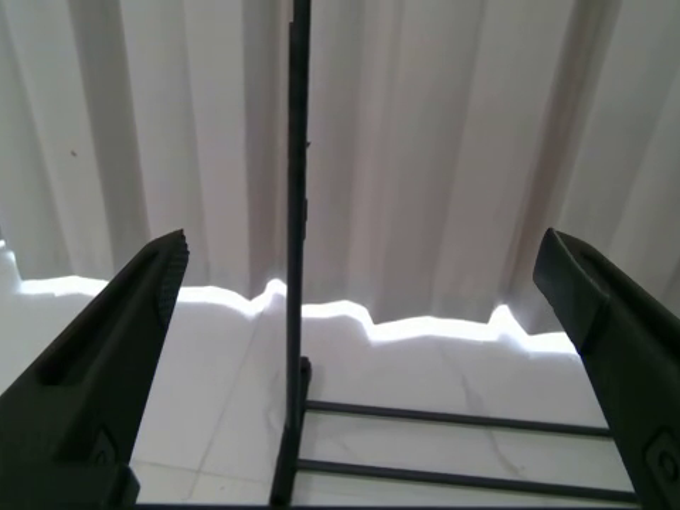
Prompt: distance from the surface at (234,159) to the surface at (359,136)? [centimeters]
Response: Approximately 29.2 cm

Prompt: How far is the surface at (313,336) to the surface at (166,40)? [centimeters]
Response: Approximately 74.5 cm

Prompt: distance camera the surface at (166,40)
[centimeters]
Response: Approximately 94.3 cm

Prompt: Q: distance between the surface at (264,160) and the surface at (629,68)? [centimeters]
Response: Approximately 77.8 cm

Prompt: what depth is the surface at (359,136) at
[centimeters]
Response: Approximately 104.5 cm

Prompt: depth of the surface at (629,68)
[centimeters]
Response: Approximately 91.4 cm

